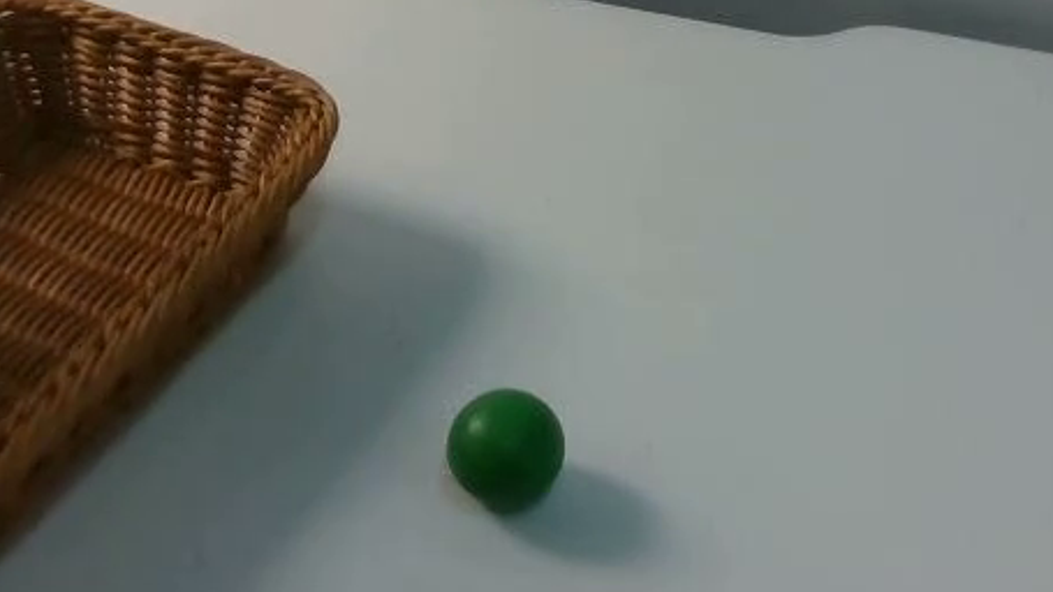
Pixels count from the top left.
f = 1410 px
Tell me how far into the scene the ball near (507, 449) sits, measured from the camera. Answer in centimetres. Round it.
Roughly 52 cm.
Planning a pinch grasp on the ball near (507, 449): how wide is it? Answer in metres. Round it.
Roughly 0.04 m.
